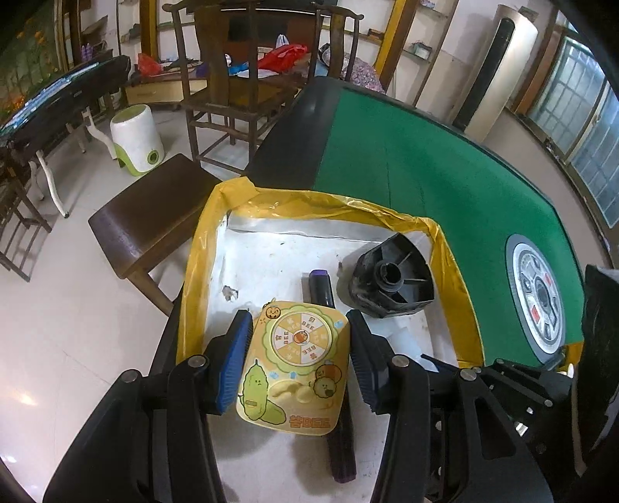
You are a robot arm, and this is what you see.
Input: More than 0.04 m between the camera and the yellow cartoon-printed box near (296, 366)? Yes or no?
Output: yes
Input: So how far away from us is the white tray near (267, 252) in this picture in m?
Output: 0.15
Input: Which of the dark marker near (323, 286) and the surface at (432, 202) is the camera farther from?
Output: surface at (432, 202)
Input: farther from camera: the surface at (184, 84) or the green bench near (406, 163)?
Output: surface at (184, 84)
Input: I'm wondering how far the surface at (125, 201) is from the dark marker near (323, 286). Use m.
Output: 0.58
